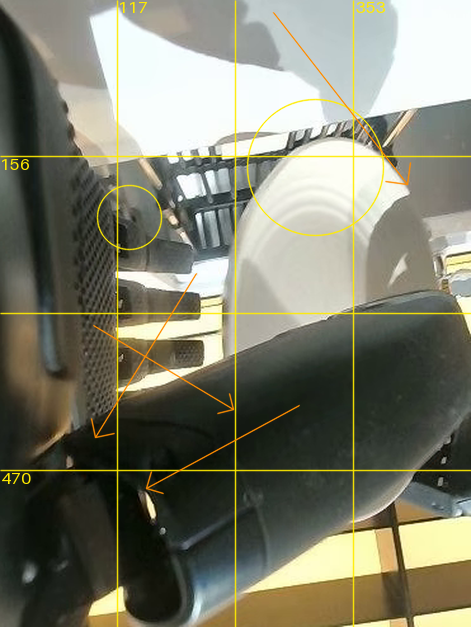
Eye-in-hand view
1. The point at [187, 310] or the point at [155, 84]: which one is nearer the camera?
the point at [155, 84]
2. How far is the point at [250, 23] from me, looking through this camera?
111 mm
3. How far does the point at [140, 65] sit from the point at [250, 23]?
34 mm
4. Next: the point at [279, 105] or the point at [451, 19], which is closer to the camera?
the point at [451, 19]
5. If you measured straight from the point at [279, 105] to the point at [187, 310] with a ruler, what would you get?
87 mm
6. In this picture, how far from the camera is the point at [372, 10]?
112 mm
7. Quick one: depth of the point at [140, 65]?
121 mm
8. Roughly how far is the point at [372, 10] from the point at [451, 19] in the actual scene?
28 mm
